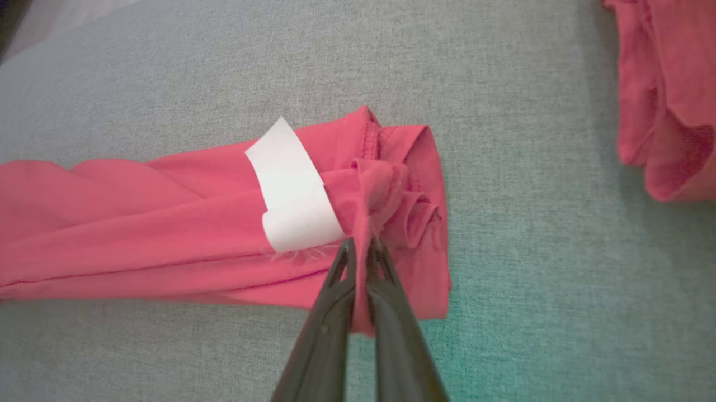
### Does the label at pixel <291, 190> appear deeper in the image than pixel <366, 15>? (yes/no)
no

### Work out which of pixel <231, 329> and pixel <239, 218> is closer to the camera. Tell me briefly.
Pixel <239, 218> sits closer.

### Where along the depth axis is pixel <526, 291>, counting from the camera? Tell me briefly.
4.6in, roughly.

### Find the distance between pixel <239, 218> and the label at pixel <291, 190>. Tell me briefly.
Best guess: 1.2in.

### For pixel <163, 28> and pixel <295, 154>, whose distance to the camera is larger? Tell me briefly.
Pixel <163, 28> is farther.

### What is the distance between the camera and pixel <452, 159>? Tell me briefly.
It's roughly 5.3in from the lens.

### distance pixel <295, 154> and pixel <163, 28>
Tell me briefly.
About 9.1in.

